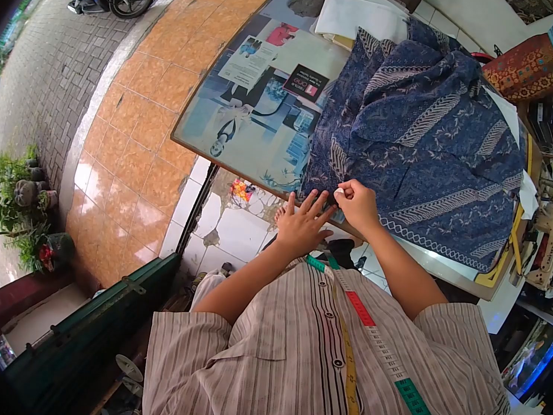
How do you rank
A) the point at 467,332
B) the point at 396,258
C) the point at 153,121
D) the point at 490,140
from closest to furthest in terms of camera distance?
the point at 467,332 → the point at 396,258 → the point at 490,140 → the point at 153,121

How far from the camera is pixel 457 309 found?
0.272 metres

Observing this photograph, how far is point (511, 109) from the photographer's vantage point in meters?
0.446

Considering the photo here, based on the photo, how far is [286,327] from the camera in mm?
243

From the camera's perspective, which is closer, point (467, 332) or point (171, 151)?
point (467, 332)

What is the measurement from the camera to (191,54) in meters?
1.314

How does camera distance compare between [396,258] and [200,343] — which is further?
[396,258]

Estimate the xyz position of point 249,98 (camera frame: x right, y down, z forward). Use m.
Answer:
(-0.075, -0.269, 0.521)

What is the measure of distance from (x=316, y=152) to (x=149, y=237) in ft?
4.775

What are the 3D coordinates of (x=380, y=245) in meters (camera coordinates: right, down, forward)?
(0.201, 0.075, 0.409)

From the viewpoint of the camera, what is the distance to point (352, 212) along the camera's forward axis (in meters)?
0.461

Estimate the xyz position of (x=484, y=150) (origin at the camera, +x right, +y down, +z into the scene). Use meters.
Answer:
(0.631, -0.176, 0.472)

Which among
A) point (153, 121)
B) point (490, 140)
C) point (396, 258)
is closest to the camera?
point (396, 258)

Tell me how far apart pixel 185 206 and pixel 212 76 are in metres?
1.046

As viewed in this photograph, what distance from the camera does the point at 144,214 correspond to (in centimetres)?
145.9

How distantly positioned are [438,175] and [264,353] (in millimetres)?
607

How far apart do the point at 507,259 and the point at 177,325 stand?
107.8cm

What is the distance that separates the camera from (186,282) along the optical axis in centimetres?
146.8

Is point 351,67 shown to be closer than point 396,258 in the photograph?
No

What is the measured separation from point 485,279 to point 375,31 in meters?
0.921

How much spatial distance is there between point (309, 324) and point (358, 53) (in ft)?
1.924

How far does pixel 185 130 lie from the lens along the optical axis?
1.760 ft

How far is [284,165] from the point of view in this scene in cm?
53.7
